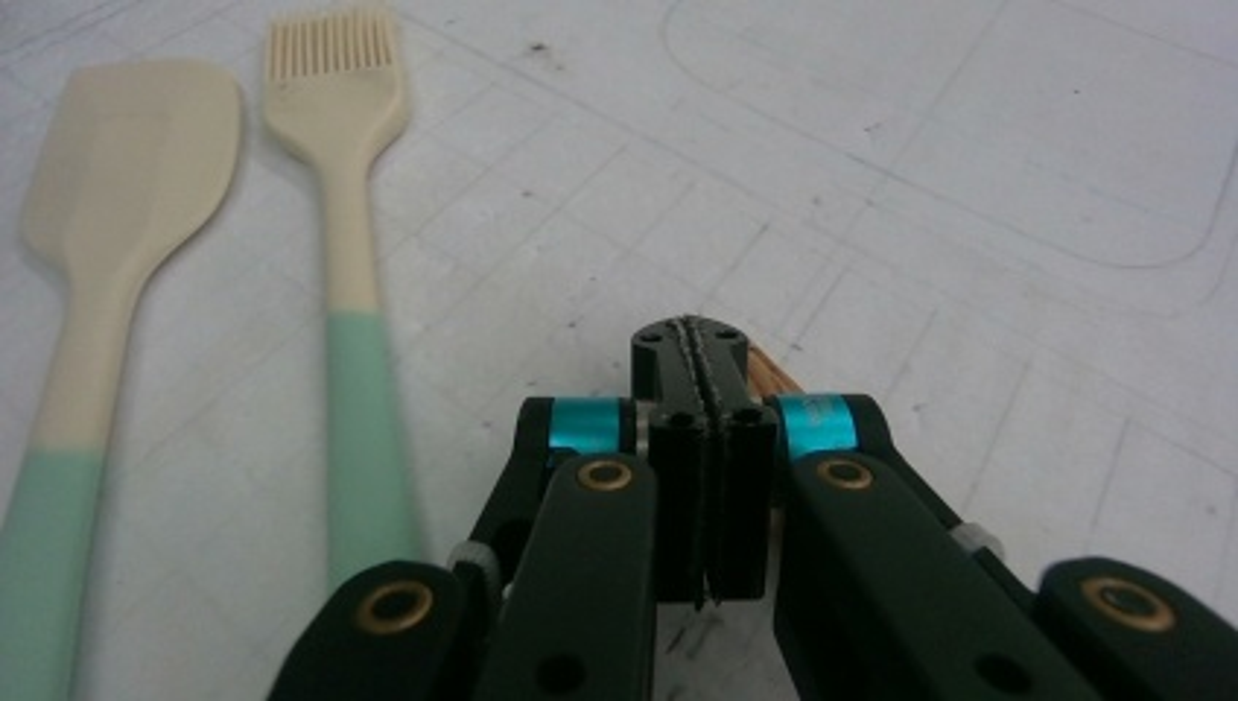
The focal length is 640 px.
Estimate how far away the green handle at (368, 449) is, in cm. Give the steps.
Real span: about 1.2 cm
Edges: (328, 449), (404, 449)
Apparent span = 404 - 328 = 76 px
Depth = focal length * real span / apparent span = 640 * 1.2 / 76 = 10.1 cm
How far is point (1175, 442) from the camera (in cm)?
11.4
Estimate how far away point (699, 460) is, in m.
0.075
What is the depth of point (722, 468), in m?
0.076
